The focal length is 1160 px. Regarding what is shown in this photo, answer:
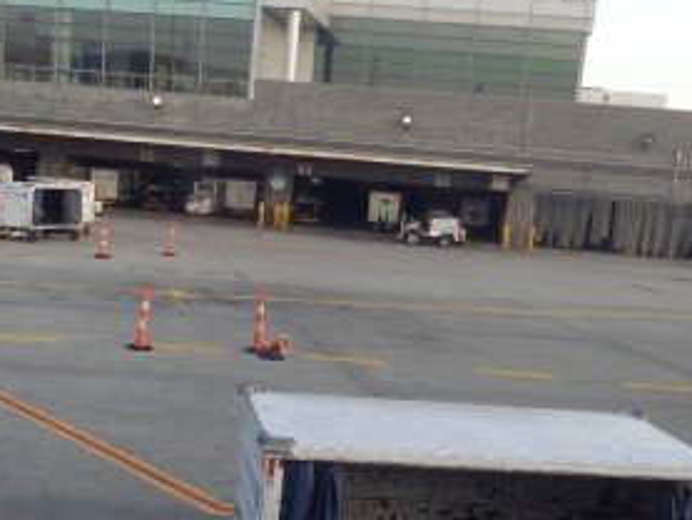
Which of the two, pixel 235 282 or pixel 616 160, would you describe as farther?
pixel 616 160

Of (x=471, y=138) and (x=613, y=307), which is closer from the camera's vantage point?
(x=613, y=307)

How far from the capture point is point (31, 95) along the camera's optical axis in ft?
204

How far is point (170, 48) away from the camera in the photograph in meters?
63.5

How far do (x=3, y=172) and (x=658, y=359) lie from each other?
35522 millimetres

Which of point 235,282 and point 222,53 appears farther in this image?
point 222,53

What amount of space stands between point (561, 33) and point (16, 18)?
1461 inches

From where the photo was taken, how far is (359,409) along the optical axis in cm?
998

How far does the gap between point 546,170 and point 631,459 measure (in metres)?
53.9

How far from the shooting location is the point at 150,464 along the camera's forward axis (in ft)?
51.8

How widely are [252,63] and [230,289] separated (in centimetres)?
2987

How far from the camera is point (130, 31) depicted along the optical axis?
209 ft

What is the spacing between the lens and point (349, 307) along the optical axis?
33.7 meters

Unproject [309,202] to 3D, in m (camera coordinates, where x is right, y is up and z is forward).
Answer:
(-2.16, 3.30, 68.42)

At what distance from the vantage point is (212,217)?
66362 millimetres

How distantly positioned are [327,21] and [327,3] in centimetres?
172

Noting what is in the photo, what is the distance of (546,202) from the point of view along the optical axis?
62.7 m

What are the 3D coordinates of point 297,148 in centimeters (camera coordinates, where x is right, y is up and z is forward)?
(-259, 582, 6151)

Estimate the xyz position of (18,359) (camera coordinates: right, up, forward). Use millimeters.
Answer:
(-6314, -1911, 21956)

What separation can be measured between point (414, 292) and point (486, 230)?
29907 millimetres

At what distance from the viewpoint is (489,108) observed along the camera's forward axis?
61.6 metres
